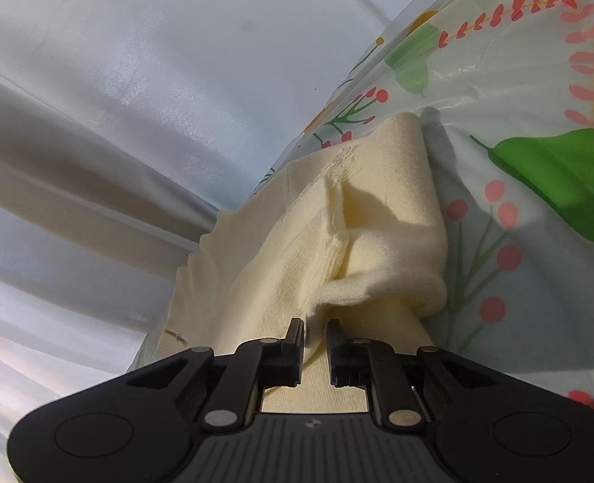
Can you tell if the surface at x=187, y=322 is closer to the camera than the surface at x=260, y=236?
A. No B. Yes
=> A
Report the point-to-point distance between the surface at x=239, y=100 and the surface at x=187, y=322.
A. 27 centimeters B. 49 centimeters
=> A
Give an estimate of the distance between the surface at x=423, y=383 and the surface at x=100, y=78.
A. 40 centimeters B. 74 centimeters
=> A
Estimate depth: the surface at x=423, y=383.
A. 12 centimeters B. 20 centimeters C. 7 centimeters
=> C
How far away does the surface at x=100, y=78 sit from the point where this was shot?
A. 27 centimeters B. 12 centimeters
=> A
